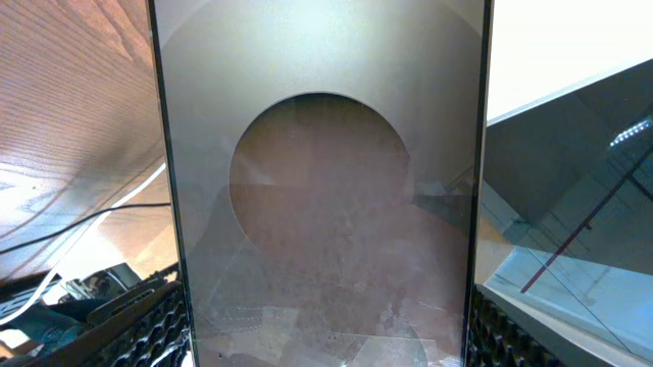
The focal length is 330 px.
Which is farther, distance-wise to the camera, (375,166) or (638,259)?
(638,259)

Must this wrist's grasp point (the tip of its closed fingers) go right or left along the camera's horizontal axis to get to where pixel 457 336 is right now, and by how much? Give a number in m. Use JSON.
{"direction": "right", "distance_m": 0.037}

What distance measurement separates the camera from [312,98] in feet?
0.26

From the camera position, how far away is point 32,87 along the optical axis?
27.3 centimetres

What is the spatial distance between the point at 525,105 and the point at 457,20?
515 mm

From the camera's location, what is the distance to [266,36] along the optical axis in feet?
0.25

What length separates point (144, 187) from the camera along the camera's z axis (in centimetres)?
60.8

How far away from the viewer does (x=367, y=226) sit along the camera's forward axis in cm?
8.6

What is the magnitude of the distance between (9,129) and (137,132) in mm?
162

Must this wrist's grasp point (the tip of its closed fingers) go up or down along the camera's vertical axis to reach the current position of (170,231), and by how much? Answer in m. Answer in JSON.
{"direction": "down", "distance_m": 0.109}

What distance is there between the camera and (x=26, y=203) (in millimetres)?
381

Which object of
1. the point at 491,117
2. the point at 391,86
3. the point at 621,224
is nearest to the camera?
the point at 391,86

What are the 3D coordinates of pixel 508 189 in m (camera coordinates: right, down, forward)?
(0.513, 0.015, 0.942)

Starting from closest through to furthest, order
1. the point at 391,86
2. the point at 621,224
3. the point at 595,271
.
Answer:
the point at 391,86 → the point at 621,224 → the point at 595,271

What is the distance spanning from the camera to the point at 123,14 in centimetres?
28.7

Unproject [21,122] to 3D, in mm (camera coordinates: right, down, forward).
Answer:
(-273, -54, 291)

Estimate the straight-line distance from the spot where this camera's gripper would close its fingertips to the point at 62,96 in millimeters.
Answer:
343

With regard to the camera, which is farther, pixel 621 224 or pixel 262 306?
pixel 621 224

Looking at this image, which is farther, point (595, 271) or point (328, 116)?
point (595, 271)

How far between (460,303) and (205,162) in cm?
7.7

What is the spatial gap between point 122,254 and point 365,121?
3.077ft

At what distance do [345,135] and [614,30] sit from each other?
397mm

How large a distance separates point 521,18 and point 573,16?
5.9 cm

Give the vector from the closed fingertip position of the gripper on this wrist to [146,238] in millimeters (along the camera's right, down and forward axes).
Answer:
(-487, 111, 785)

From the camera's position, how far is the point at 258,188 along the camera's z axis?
0.09 meters

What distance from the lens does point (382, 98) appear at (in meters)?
0.08

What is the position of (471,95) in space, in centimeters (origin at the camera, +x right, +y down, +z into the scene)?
(3.4, -2.1, 7.8)
